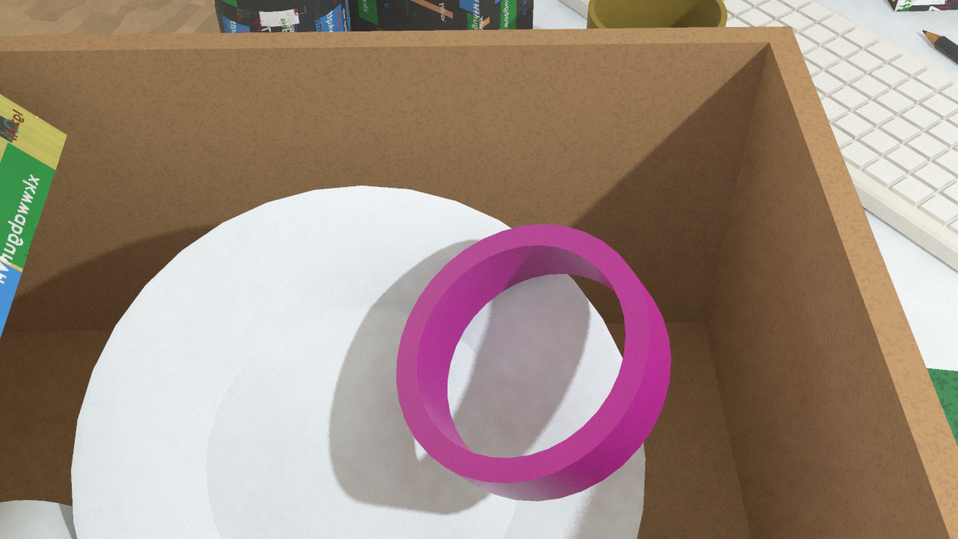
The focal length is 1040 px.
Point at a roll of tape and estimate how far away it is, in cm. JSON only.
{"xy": [468, 298], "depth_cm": 38.1}
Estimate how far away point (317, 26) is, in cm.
59.2
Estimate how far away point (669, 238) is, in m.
0.48
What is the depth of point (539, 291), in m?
0.39
